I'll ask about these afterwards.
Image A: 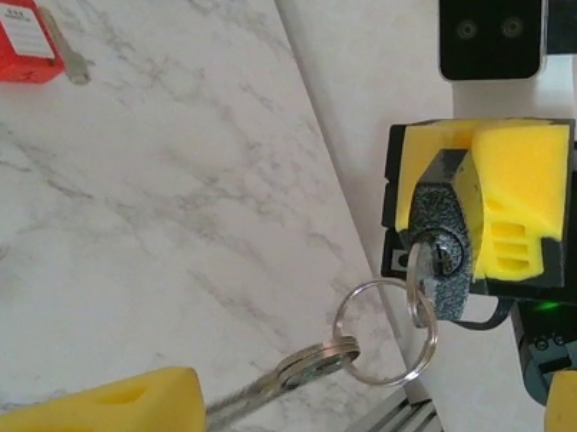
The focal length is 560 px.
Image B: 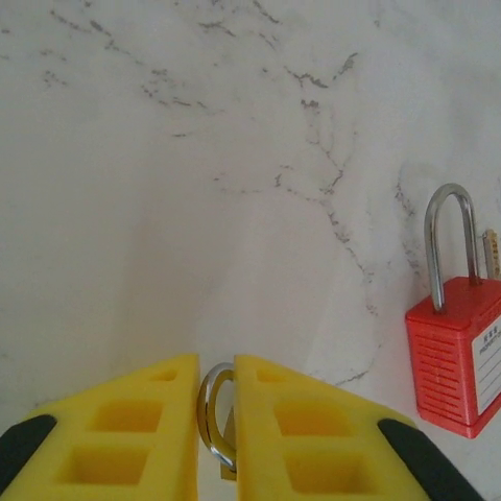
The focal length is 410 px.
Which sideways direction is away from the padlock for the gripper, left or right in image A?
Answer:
right
